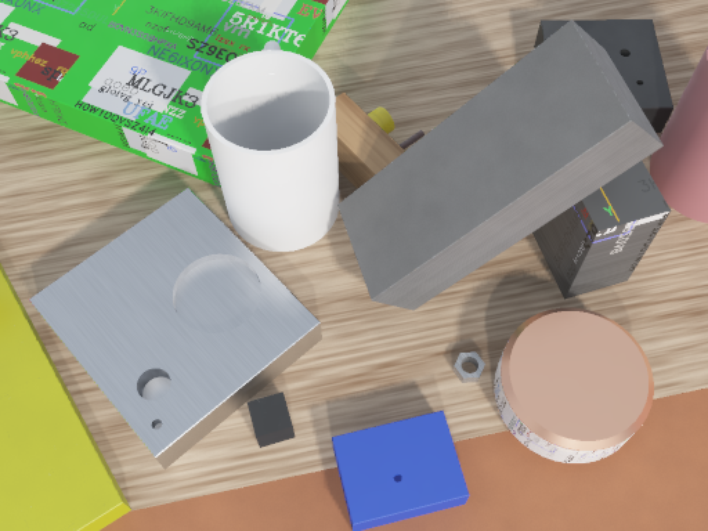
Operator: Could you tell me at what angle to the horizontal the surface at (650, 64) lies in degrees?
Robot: 0 degrees
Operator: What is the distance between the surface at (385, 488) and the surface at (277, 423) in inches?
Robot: 2.7 inches
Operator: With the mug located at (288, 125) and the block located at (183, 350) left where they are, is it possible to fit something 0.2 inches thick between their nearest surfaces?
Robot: yes
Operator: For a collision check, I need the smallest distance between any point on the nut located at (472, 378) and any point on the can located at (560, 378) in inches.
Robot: 0.3 inches
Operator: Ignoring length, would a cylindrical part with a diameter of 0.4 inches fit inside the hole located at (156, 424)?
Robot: no
